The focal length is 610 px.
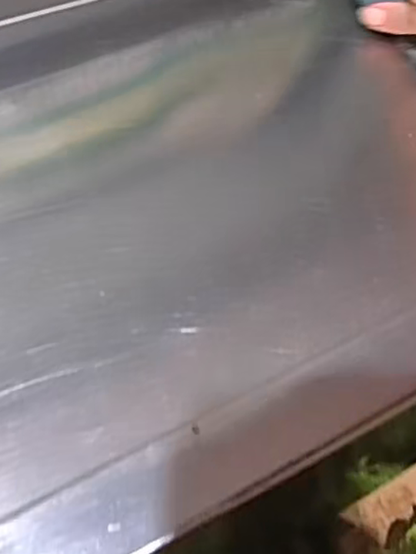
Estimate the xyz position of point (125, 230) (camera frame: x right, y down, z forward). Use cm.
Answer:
(-14.2, -8.7, 105.4)

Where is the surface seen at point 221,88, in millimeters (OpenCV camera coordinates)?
(18, -248, 769)

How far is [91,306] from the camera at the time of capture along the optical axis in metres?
1.069

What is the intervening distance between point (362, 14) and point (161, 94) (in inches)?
14.69

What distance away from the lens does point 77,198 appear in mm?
1023

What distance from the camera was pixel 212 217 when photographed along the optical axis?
1.062 m

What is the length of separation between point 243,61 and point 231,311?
1.570ft

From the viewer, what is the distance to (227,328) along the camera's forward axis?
42.89 inches

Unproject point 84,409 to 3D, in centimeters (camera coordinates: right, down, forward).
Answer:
(-20.5, 20.6, 107.8)

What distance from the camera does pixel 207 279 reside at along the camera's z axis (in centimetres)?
108.3

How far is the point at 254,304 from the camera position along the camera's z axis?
1.086 m

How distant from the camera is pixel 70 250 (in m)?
1.036

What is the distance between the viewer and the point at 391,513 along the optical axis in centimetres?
65.9

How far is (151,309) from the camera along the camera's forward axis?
108.7cm
